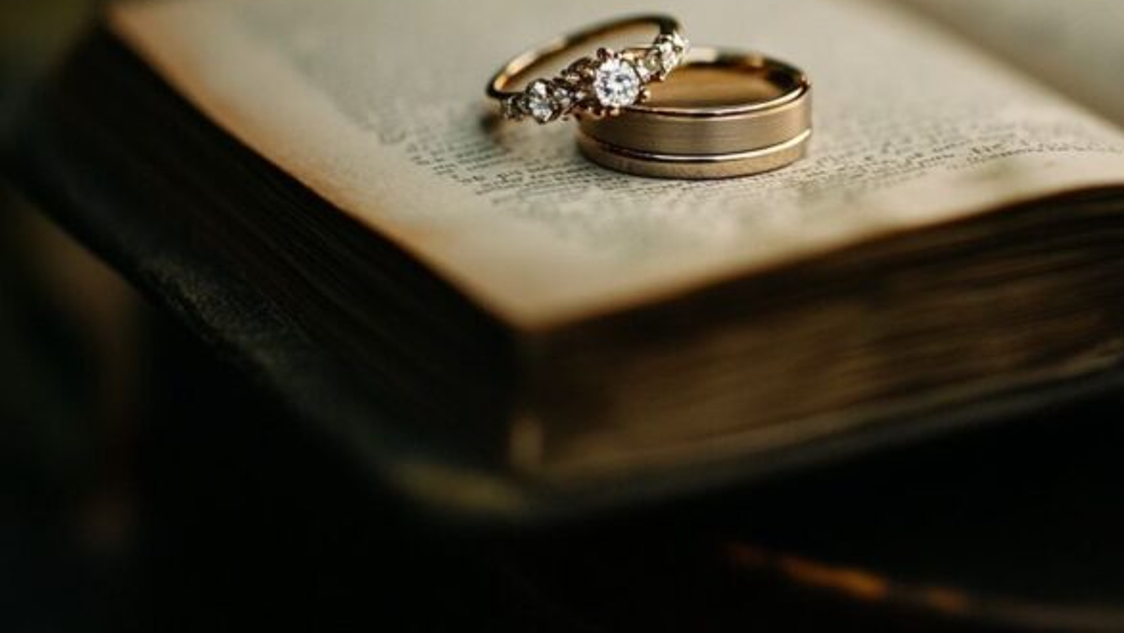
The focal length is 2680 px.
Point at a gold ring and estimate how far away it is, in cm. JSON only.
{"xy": [693, 162], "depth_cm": 24.1}
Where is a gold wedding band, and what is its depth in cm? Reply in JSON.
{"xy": [708, 119], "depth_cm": 24.0}
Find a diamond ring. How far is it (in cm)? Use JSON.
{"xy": [589, 71], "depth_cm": 24.5}
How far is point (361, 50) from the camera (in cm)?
27.3
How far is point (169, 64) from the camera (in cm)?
26.8
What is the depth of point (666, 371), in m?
0.217
